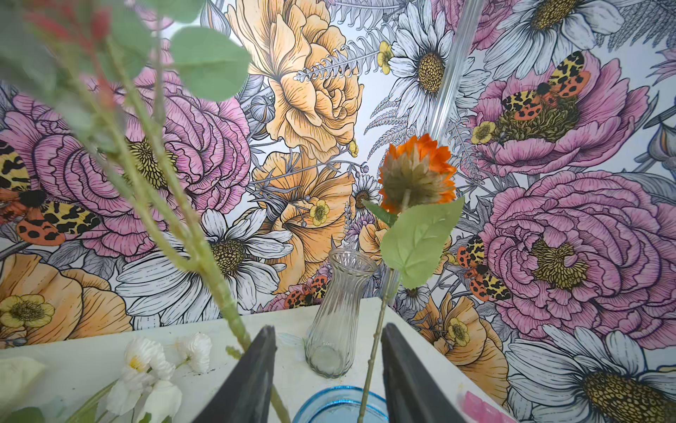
Operator: After a 11 cm push forward along its pointing axis, is the end effector still shy of the vase at (x=332, y=335)?
Robot: Yes.
Operator: What's the horizontal offset of the vase at (x=332, y=335) from the tool tip in this view, in centimetres? Count right as positive.
Robot: 0.9
